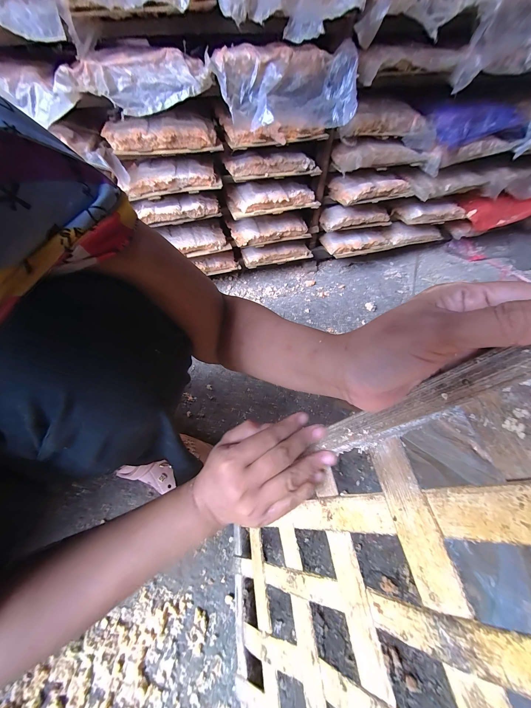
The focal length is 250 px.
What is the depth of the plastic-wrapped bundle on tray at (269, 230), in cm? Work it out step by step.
Edges: (230, 236), (305, 223)
Real span ≈ 24.7 cm
Apparent span = √((305 - 230)² + (236 - 223)²) = 76 px
Depth = focal length × real span / apparent span = 250 × 24.7 / 76 = 81.2 cm
